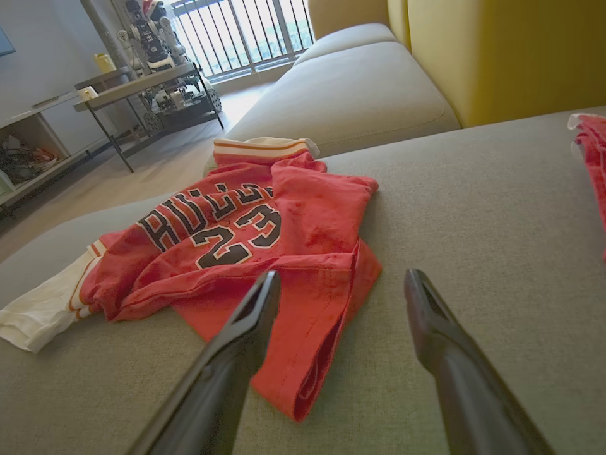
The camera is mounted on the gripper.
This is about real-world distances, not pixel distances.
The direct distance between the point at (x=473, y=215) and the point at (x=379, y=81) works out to 67 centimeters.
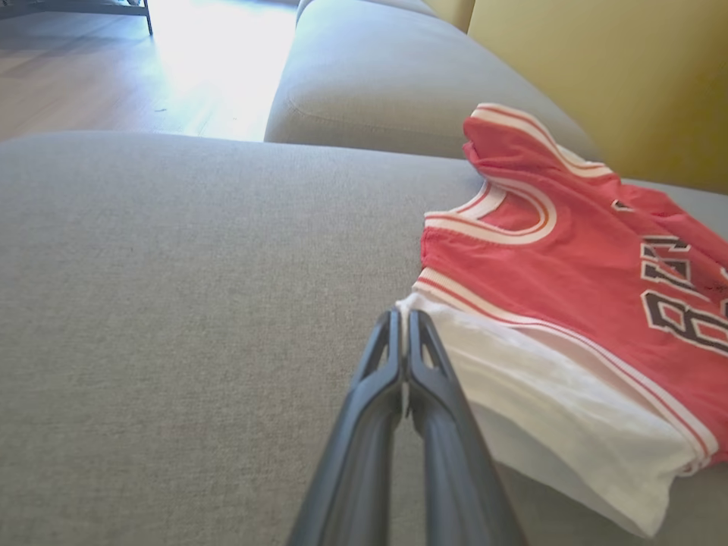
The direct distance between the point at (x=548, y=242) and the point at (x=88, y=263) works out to 28 centimeters.
